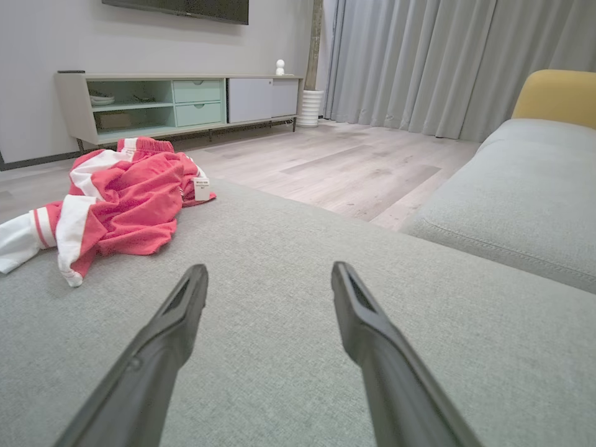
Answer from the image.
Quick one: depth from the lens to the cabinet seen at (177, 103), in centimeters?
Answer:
201.6 cm from the camera.
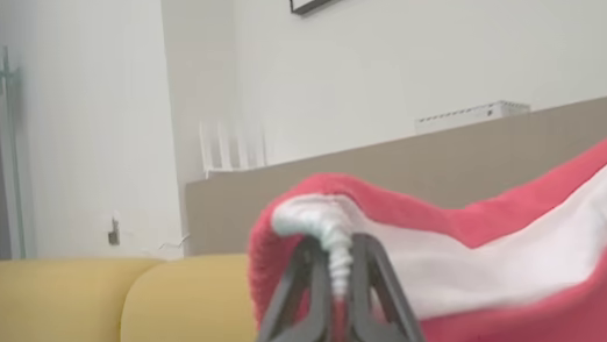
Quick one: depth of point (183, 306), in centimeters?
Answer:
115.3 cm from the camera.
